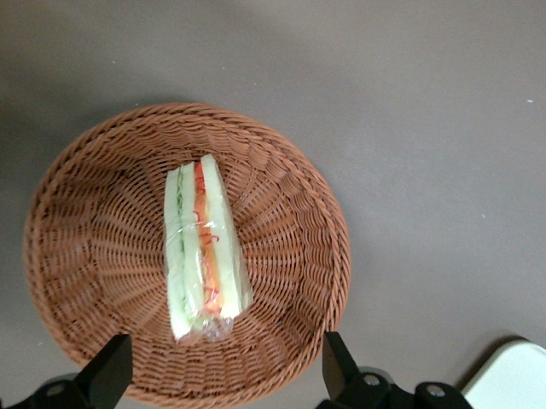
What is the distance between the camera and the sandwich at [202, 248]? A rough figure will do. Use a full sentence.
In this image, the depth of the sandwich at [202, 248] is roughly 243 mm.
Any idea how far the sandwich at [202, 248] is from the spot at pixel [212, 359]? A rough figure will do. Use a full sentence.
The distance from the sandwich at [202, 248] to the spot at pixel [212, 359] is 173 mm.
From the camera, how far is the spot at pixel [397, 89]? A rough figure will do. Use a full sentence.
In this image, the depth of the spot at pixel [397, 89] is roughly 319 mm.
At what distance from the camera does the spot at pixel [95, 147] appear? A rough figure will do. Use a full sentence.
The distance between the lens and the spot at pixel [95, 147] is 275 mm.
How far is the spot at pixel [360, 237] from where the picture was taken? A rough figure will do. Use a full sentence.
In this image, the depth of the spot at pixel [360, 237] is roughly 349 mm.
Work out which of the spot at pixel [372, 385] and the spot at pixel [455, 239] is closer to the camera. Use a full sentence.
Between the spot at pixel [372, 385] and the spot at pixel [455, 239], the one closer to the camera is the spot at pixel [372, 385].
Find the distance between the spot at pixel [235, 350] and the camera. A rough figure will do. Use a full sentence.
The distance from the camera to the spot at pixel [235, 350] comes out to 355 mm.
